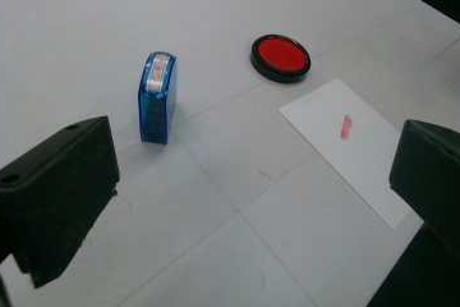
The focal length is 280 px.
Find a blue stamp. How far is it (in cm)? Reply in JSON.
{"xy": [156, 97], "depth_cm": 18.6}
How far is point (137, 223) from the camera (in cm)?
19.0
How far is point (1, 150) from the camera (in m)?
0.196
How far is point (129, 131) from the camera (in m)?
0.228
